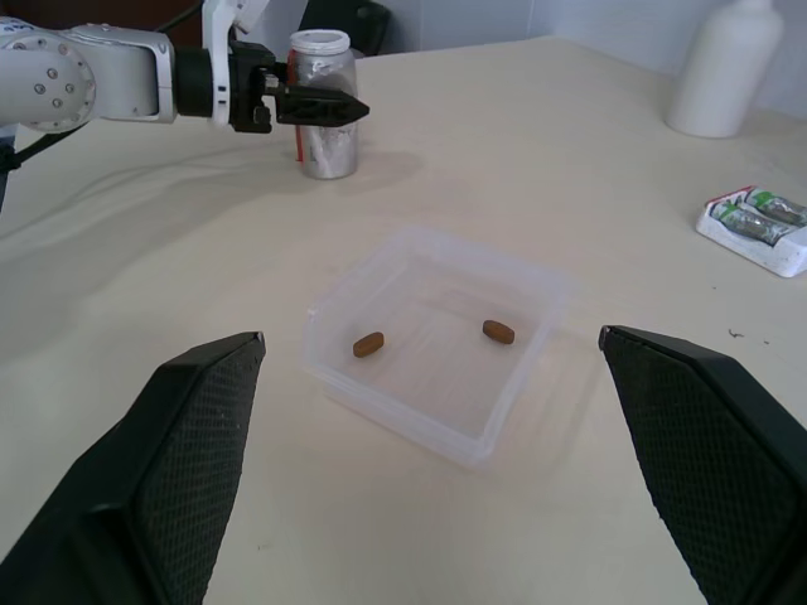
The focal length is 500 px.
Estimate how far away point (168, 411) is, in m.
0.066
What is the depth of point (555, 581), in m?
0.179
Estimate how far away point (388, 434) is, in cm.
23.0
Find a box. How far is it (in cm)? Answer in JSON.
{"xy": [416, 429], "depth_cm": 22.4}
